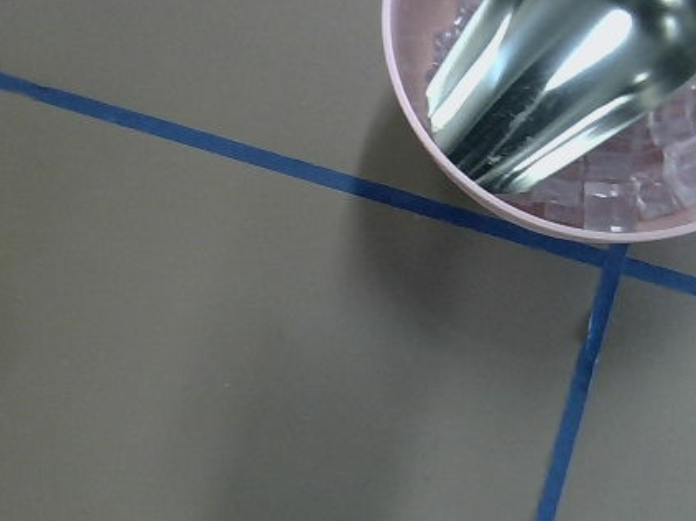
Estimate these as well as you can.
Out of the spot at pixel (89,451) and the spot at pixel (601,4), the one further from the camera is the spot at pixel (89,451).
The Euclidean distance from the spot at pixel (601,4) to the spot at pixel (377,217) measures 6.2 in.
Out of the spot at pixel (629,176) and the spot at pixel (377,217), the one further from the camera is the spot at pixel (377,217).
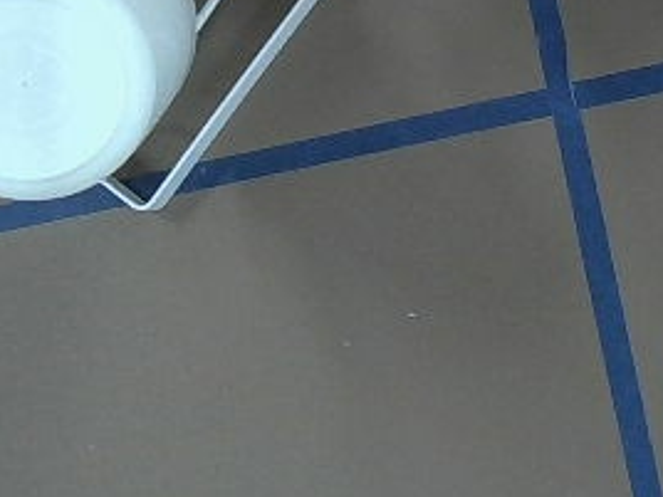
The Euclidean distance from the spot at pixel (362,386) to the spot at pixel (199,478) measures 2.7 in.
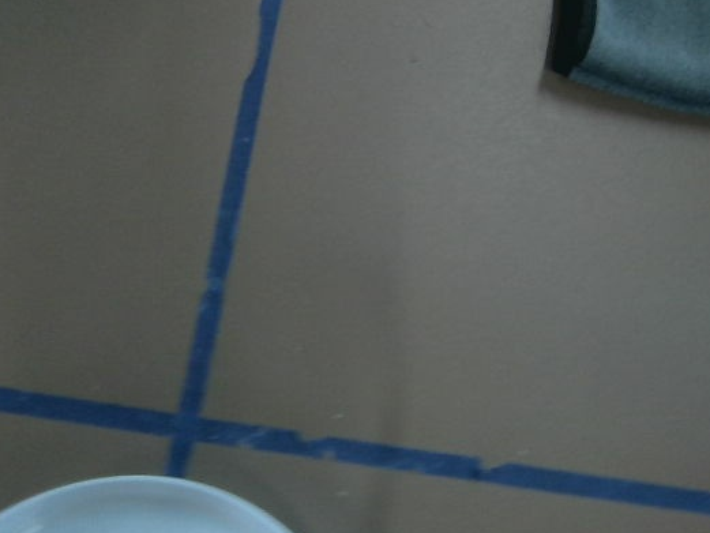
The Euclidean distance from the spot at pixel (355,196) to the spot at pixel (627,153) measures 5.4 in.
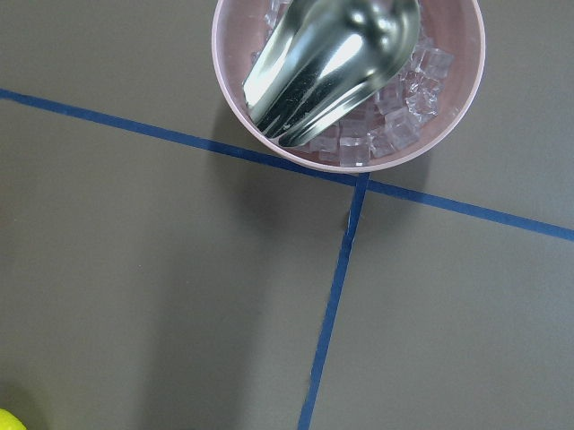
The Euclidean distance from the spot at pixel (10,164) to the spot at pixel (15,219) measures 2.1 in.
